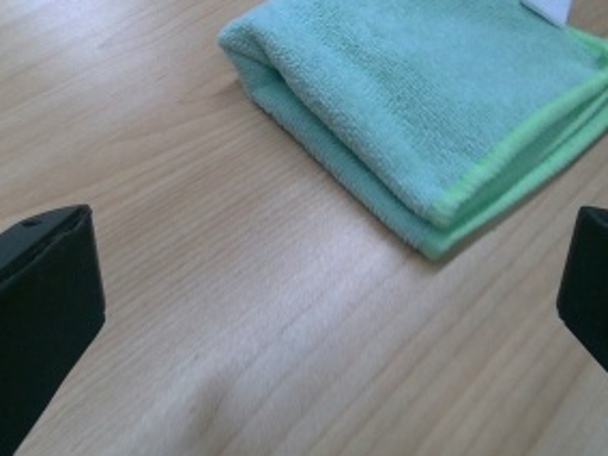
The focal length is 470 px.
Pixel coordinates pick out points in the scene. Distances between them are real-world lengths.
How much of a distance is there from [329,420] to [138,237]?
9.2 cm

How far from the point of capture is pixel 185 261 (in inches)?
6.50

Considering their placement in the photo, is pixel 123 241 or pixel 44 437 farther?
pixel 123 241

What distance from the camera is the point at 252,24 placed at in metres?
0.180

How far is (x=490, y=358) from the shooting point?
0.149 meters

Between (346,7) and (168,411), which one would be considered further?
(346,7)

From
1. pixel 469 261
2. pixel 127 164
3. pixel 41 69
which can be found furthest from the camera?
pixel 41 69

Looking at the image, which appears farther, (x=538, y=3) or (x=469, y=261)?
(x=538, y=3)

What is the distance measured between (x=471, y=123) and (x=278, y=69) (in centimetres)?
7.9

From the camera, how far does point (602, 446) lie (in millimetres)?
136

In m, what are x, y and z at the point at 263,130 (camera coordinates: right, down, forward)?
(-0.017, -0.041, 0.194)

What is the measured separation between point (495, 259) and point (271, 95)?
10.7 centimetres

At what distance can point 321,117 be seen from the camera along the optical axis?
17.4 centimetres

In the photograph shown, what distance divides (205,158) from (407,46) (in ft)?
0.298

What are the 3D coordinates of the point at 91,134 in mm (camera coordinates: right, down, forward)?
(-88, -39, 193)

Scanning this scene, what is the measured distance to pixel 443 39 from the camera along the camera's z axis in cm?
18.7

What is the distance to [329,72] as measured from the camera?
17.3 cm

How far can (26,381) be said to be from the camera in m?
0.065

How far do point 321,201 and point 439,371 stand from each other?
7.2cm

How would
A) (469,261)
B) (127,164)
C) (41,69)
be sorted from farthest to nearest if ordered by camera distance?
(41,69), (127,164), (469,261)

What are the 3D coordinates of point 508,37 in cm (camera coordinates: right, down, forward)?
(8.6, -8.0, 19.6)

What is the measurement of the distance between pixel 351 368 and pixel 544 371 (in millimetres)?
61

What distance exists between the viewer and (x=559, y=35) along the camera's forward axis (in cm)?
19.9
